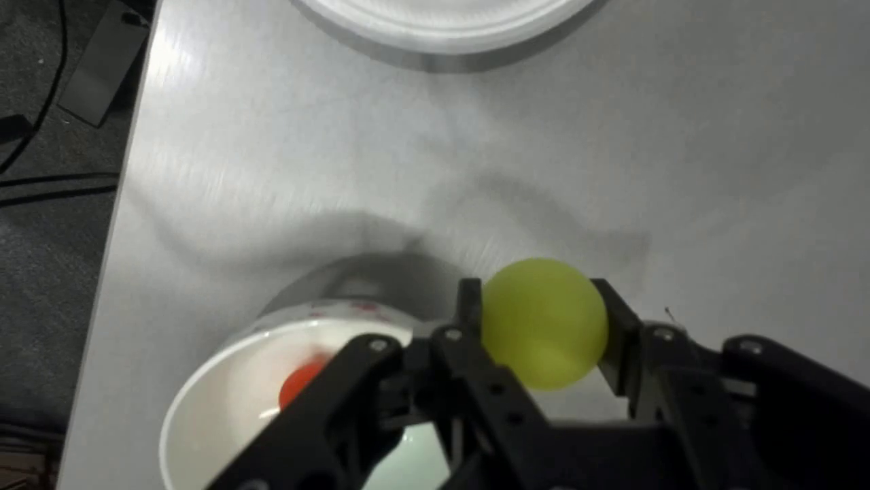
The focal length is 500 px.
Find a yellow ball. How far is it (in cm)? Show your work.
Pixel: (544, 333)
Endpoints: (545, 258), (545, 390)
Size in the image = 390 - 258 = 132 px
Physical size ≈ 4.1 cm
Depth = focal length * physical size / size in the image = 500 * 4.1 / 132 = 15.5 cm
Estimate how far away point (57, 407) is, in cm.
124.1
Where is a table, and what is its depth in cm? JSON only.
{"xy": [720, 130], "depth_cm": 30.6}
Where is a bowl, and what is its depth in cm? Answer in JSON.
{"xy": [216, 417], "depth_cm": 28.3}
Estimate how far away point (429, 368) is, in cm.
12.0
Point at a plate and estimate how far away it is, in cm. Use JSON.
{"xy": [444, 39], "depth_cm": 23.7}
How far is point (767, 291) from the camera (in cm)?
36.7
